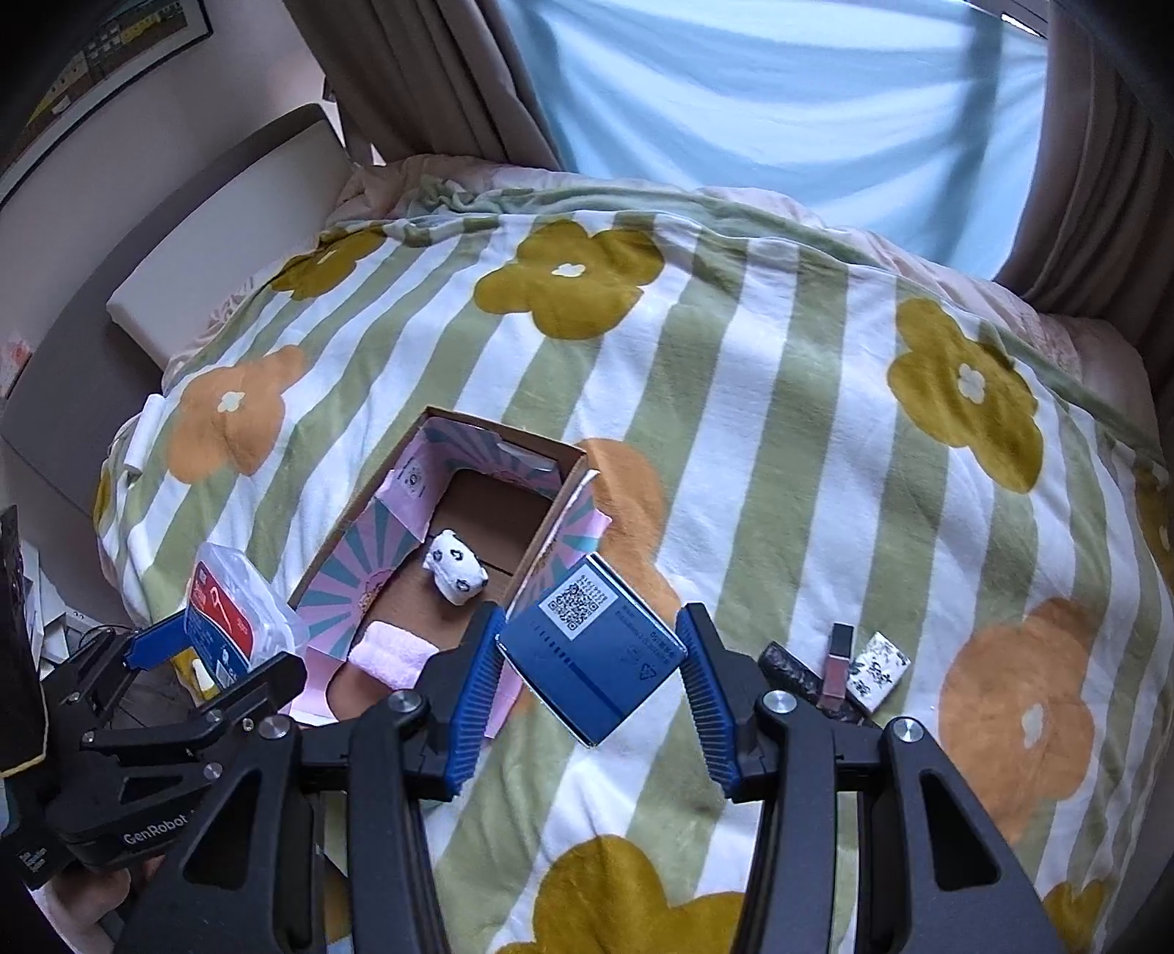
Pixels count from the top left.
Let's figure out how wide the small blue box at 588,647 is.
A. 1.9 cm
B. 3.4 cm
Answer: B
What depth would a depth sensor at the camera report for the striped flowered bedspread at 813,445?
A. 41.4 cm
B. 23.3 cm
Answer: A
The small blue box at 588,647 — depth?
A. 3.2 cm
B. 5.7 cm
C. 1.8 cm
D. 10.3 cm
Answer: D
